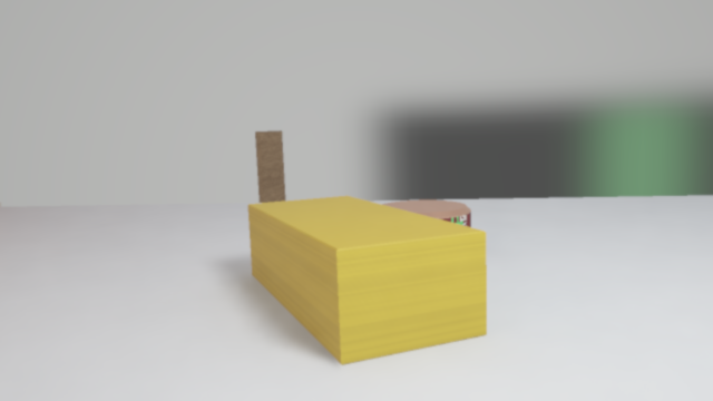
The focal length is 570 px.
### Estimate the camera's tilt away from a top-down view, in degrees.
Around 83°.

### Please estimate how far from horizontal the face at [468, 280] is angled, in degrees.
Around 90°.

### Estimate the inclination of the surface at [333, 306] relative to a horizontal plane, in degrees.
Around 90°.

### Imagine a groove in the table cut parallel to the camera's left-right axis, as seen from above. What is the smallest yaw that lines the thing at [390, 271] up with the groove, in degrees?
Around 67°.

